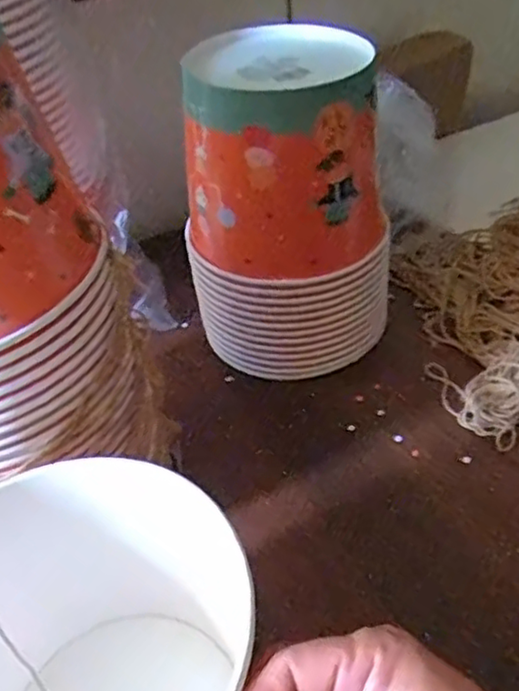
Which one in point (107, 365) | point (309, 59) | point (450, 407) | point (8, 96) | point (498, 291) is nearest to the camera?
point (8, 96)

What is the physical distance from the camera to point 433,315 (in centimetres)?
58.2

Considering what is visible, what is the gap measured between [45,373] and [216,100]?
0.21 meters

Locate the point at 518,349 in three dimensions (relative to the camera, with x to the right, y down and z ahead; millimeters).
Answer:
(206, 3, 512)

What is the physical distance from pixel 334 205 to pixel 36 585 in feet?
1.00

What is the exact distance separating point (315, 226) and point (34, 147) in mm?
214

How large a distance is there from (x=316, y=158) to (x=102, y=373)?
0.20 metres

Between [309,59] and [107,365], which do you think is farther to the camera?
[309,59]

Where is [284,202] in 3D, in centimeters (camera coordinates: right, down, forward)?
(1.7, -9.7, 44.1)

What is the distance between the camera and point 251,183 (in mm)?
438

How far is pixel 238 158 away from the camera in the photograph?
432 mm

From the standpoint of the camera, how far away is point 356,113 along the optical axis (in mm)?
428

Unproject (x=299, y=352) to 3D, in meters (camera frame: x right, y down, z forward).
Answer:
(0.033, 0.006, 0.534)

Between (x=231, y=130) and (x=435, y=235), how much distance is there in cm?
31.2

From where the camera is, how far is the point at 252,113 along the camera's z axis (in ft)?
1.35

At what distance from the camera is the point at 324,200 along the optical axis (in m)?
0.45

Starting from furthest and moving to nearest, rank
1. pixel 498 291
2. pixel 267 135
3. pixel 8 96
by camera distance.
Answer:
pixel 498 291
pixel 267 135
pixel 8 96

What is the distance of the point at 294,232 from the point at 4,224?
22.0cm

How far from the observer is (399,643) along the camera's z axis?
236mm

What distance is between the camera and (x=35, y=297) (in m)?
0.31

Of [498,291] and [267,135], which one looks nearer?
[267,135]

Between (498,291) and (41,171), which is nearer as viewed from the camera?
(41,171)

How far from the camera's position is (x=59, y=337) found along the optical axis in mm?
329
